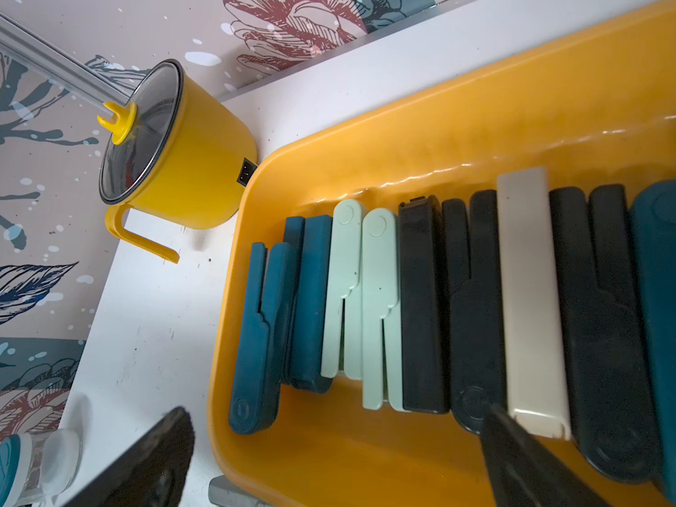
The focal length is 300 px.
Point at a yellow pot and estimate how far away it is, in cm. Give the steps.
Location: (180, 154)
Edge pixels: (106, 212), (226, 110)
Span in the image = sqrt((226 - 106)^2 + (212 - 110)^2) = 157 px
Physical span ≈ 17.7 cm
Depth = focal length * physical span / span in the image = 300 * 17.7 / 157 = 33.8 cm
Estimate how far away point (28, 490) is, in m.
0.420
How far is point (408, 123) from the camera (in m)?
0.219
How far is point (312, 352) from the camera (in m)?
0.246
